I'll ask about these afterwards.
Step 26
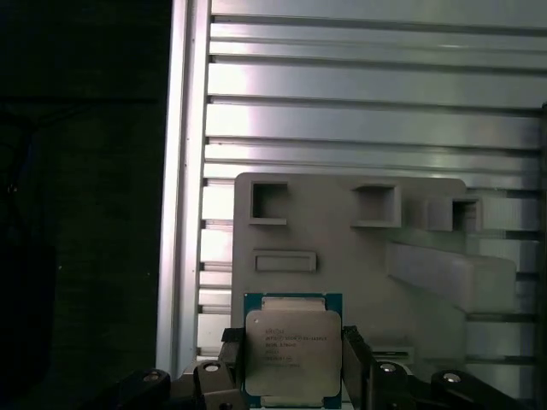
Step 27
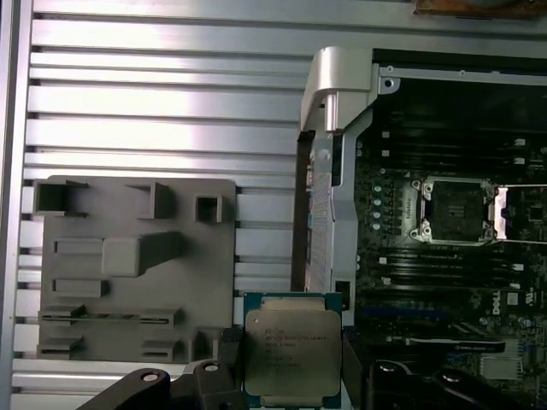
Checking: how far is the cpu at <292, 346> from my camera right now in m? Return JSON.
{"estimate_m": 0.149}
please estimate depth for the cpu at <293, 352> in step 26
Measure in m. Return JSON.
{"estimate_m": 0.149}
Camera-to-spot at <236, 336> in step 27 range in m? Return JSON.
{"estimate_m": 0.145}
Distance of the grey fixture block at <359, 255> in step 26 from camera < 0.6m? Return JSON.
{"estimate": true}
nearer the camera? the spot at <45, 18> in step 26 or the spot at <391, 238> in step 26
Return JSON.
{"estimate": "spot at <391, 238> in step 26"}
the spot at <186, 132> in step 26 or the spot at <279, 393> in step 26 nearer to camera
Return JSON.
{"estimate": "spot at <279, 393> in step 26"}
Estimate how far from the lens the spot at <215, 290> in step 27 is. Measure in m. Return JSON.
{"estimate_m": 0.386}
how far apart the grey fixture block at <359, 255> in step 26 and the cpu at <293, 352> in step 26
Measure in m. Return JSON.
{"estimate_m": 0.181}
